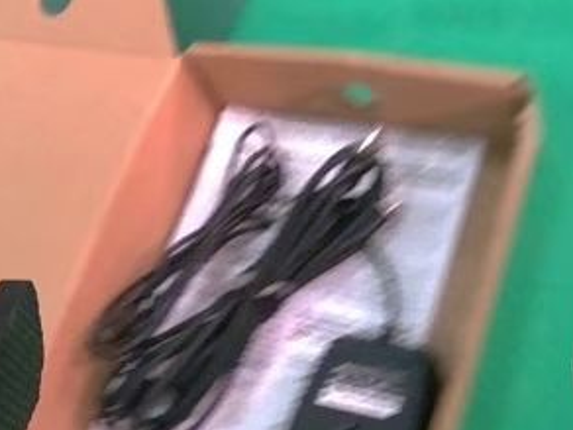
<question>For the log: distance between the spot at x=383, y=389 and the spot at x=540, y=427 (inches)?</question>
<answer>2.5 in</answer>
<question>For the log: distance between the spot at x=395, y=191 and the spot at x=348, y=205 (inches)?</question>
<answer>0.9 in</answer>
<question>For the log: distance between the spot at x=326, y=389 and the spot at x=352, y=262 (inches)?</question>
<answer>2.7 in</answer>
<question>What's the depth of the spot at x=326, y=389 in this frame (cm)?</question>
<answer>35.5 cm</answer>
